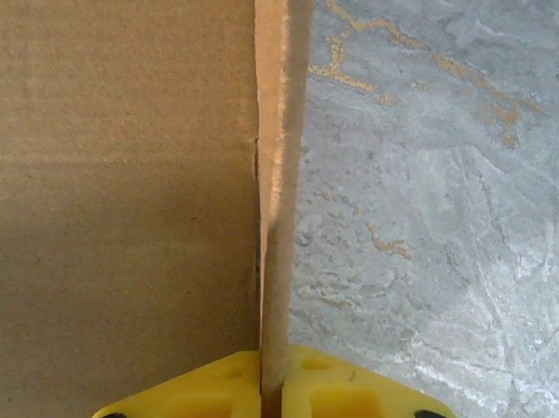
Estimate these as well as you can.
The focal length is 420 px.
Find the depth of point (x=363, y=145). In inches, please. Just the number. 4
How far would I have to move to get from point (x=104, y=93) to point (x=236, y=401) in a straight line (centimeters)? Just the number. 7
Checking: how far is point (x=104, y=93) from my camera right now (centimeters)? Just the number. 10
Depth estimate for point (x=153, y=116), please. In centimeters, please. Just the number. 10
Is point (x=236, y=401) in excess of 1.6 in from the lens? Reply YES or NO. YES
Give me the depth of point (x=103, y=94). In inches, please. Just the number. 4
